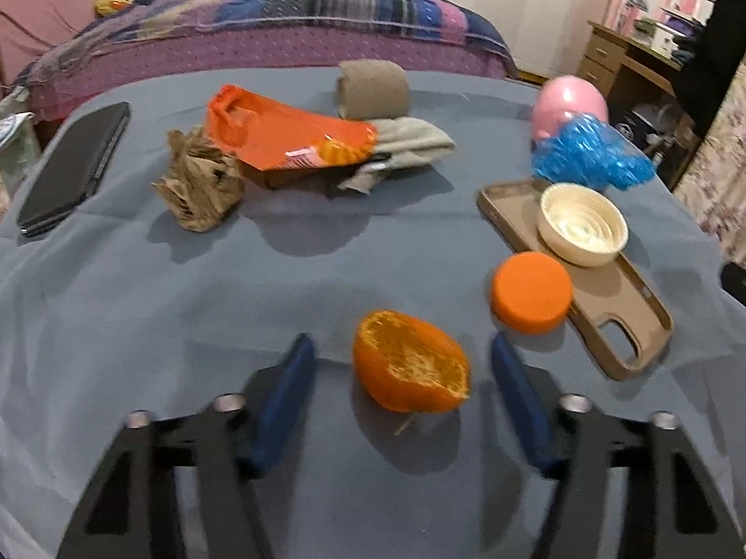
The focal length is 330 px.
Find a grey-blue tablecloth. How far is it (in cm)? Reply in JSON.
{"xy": [131, 321], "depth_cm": 11.3}
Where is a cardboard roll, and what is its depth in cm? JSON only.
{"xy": [371, 89], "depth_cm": 22.7}
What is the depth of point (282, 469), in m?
0.092
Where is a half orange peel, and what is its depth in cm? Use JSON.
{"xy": [409, 362], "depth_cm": 10.4}
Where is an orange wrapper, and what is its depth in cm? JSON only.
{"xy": [288, 134], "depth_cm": 18.9}
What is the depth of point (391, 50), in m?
0.927
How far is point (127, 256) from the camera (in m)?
0.133
